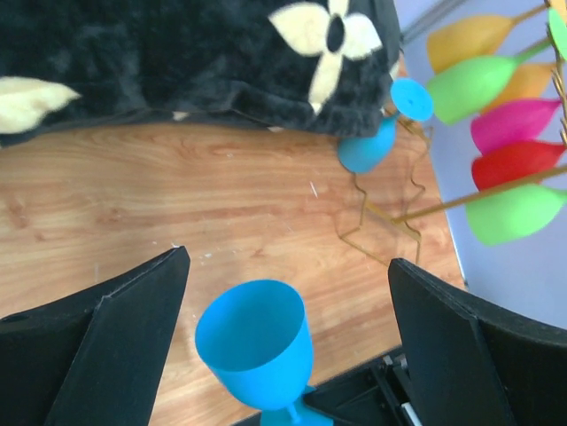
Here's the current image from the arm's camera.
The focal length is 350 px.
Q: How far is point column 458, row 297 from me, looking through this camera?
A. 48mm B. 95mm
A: B. 95mm
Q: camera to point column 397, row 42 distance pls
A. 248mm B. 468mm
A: B. 468mm
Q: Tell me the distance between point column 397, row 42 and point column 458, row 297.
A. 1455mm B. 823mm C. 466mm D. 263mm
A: C. 466mm
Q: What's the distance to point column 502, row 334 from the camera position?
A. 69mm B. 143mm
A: A. 69mm
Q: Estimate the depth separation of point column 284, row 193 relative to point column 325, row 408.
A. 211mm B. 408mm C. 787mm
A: A. 211mm
